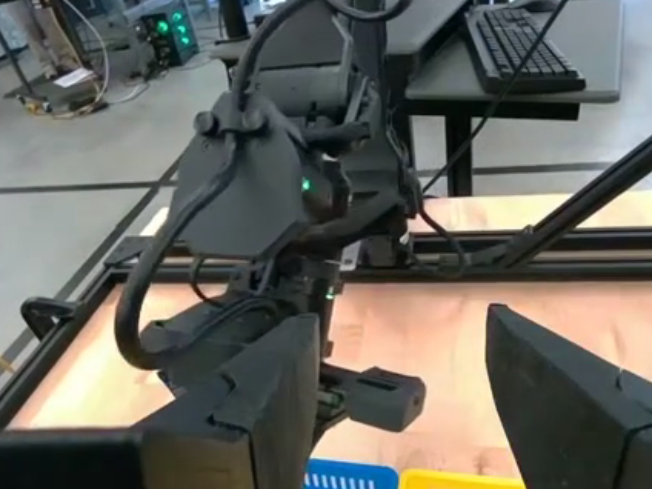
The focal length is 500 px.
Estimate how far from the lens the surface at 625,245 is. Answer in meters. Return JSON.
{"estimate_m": 0.54}
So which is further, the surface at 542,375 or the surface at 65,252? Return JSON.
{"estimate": "surface at 65,252"}
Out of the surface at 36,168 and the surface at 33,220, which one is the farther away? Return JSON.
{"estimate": "surface at 36,168"}
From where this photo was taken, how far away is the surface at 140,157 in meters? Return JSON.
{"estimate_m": 3.10}
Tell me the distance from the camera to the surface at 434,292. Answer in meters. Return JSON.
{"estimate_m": 0.56}
